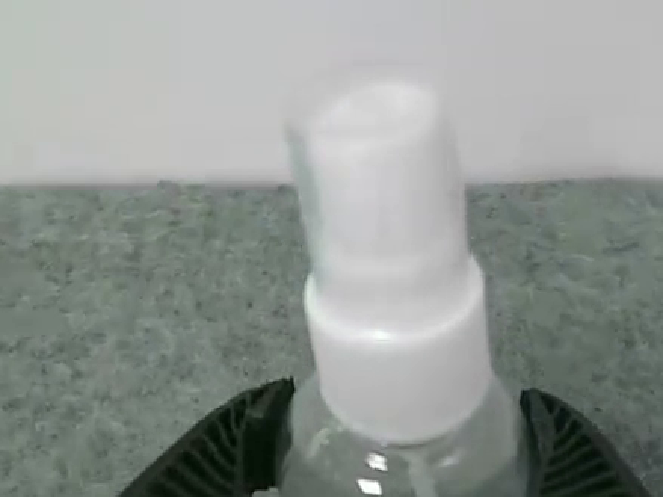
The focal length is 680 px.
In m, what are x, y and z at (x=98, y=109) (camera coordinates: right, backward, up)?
(-0.119, -0.361, 0.071)

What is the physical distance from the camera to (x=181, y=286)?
0.343 meters

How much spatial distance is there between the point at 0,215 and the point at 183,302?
0.127 m

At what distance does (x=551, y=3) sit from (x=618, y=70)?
0.151ft

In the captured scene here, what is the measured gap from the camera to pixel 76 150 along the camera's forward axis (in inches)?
15.14

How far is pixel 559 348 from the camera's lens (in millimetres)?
276

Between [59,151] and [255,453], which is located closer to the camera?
[255,453]

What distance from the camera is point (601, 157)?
34.0 cm

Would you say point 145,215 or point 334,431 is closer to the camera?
point 334,431

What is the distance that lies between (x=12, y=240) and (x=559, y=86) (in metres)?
0.292

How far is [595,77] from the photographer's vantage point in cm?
31.1

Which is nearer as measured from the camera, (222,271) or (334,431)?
(334,431)

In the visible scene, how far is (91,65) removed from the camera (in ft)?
1.120

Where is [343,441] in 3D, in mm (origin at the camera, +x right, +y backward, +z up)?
(2, -110, -31)

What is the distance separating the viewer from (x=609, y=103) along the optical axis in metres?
0.319

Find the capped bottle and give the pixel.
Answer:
[397, 354]

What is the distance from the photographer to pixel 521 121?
1.092 feet

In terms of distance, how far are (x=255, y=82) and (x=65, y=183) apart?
13.8cm
